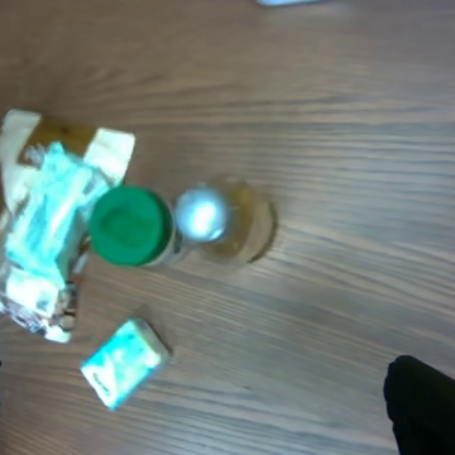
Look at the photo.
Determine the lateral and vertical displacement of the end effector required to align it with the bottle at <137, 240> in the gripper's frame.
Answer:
You'd move 5.3cm to the left and 7.6cm down.
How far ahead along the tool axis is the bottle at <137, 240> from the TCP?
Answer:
22.1cm from the fingertips.
